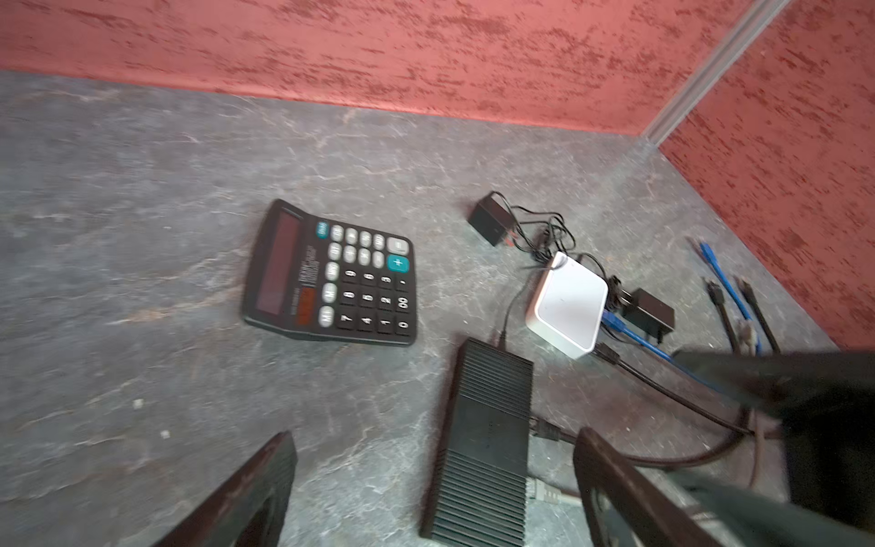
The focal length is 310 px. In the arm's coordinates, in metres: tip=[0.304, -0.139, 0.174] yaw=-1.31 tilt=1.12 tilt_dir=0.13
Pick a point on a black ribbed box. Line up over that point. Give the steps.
Black ribbed box: pixel (475, 509)
Where the gripper would land: (370, 489)
Error right in the image: about 0.070 m
Error up in the image: about -0.013 m
Image right, in the arm's axes = (cos(yaw), sin(yaw)) = (cos(-1.31), sin(-1.31)) = (0.258, -0.966)
Image up, in the arm's axes = (-sin(yaw), cos(yaw)) = (0.966, 0.258)
Move = error right * image right + error up * image up = 0.070 * (0.258, -0.966) + (-0.013) * (0.966, 0.258) = (0.006, -0.071) m
Target = tip + move = (0.304, -0.139) + (0.006, -0.071) = (0.310, -0.210) m
Length of the move = sqrt(0.006^2 + (-0.071)^2) = 0.071 m
Lined up already (within 0.02 m)? 0.071 >= 0.02, so no
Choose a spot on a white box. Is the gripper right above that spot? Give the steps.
White box: pixel (563, 314)
Where the gripper would land: (370, 489)
Error right in the image: about 0.186 m
Error up in the image: about 0.146 m
Image right, in the arm's axes = (cos(yaw), sin(yaw)) = (cos(-1.31), sin(-1.31)) = (0.258, -0.966)
Image up, in the arm's axes = (-sin(yaw), cos(yaw)) = (0.966, 0.258)
Move = error right * image right + error up * image up = 0.186 * (0.258, -0.966) + 0.146 * (0.966, 0.258) = (0.189, -0.142) m
Target = tip + move = (0.304, -0.139) + (0.189, -0.142) = (0.493, -0.281) m
Length of the move = sqrt(0.189^2 + (-0.142)^2) = 0.236 m
Lined up (within 0.02 m)? 0.236 >= 0.02, so no
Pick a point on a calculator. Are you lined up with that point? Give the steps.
Calculator: pixel (329, 278)
Where the gripper would land: (370, 489)
Error right in the image: about -0.055 m
Error up in the image: about 0.146 m
Image right, in the arm's axes = (cos(yaw), sin(yaw)) = (cos(-1.31), sin(-1.31)) = (0.258, -0.966)
Image up, in the arm's axes = (-sin(yaw), cos(yaw)) = (0.966, 0.258)
Move = error right * image right + error up * image up = -0.055 * (0.258, -0.966) + 0.146 * (0.966, 0.258) = (0.127, 0.091) m
Target = tip + move = (0.304, -0.139) + (0.127, 0.091) = (0.431, -0.048) m
Length of the move = sqrt(0.127^2 + 0.091^2) = 0.156 m
Lined up (within 0.02 m)? 0.156 >= 0.02, so no
